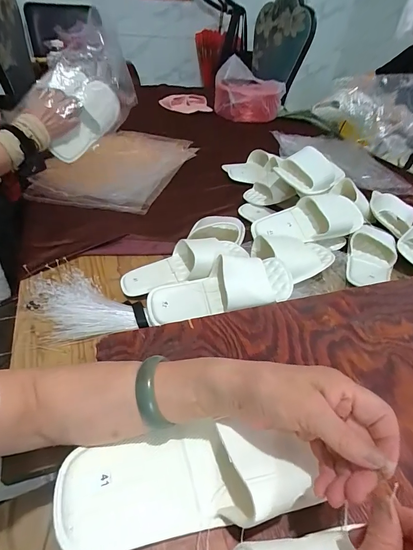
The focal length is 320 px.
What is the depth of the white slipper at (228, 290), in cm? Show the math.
Opposite edges: (146, 301), (289, 273)
Actual size parallel to the image plane ≈ 23.3 cm
Size in the image = √((289 - 146)² + (301 - 273)²) = 146 px
Distance = focal length × actual size / size in the image = 320 × 23.3 / 146 = 51.1 cm
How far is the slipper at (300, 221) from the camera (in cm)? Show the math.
Opposite edges: (251, 227), (361, 212)
Actual size parallel to the image plane ≈ 23.7 cm
Size in the image = √((361 - 251)² + (227 - 212)²) = 111 px
Distance = focal length × actual size / size in the image = 320 × 23.7 / 111 = 68.3 cm
